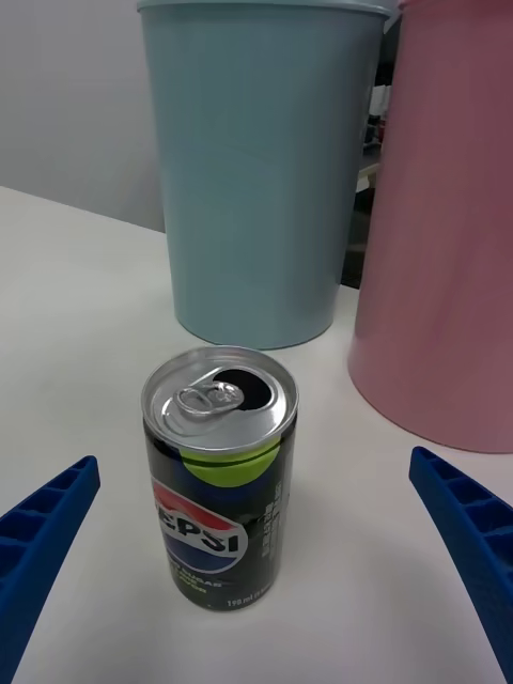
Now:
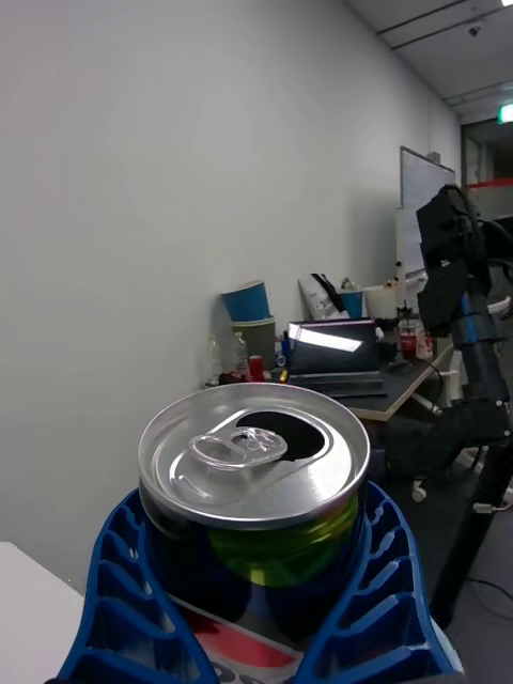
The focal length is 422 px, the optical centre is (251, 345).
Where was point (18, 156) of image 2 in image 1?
out of view
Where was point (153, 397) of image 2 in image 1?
[122, 143]
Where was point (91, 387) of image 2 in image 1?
[57, 113]
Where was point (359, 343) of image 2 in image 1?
hidden
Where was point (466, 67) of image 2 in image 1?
out of view
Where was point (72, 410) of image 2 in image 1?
[38, 134]
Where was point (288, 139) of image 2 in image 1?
out of view
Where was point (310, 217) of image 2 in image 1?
out of view
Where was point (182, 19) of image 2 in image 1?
out of view
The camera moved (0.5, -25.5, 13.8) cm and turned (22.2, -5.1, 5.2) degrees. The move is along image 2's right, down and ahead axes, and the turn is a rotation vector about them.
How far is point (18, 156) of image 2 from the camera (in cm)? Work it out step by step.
In image 1: out of view, so can't triangulate
Depth by eye ≈ 113.3 cm
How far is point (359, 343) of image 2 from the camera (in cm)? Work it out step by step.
In image 1: hidden, so can't triangulate
Depth by eye ≈ 169.2 cm
